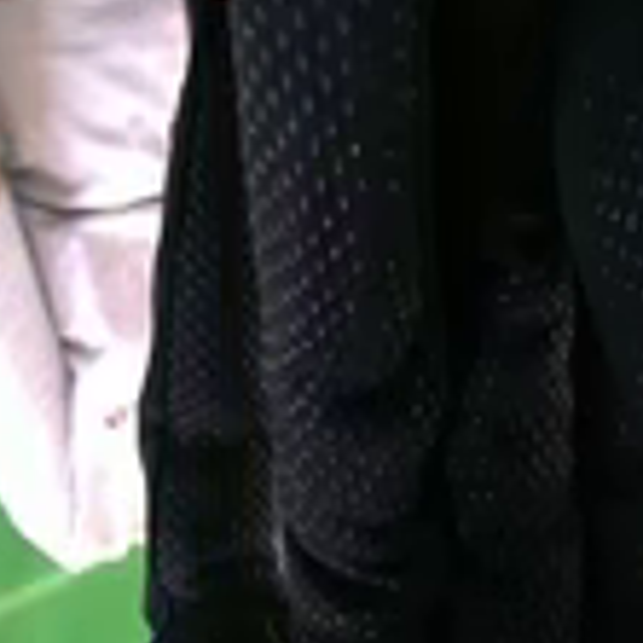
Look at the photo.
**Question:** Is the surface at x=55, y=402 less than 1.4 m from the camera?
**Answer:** yes

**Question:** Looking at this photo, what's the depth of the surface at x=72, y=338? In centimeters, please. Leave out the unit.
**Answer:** 75

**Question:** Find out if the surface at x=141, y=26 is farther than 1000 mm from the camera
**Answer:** no

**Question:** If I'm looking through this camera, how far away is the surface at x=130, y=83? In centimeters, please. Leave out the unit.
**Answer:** 72

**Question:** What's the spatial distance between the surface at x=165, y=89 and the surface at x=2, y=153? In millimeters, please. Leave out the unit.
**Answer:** 170

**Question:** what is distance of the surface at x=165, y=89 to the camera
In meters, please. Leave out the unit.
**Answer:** 0.73

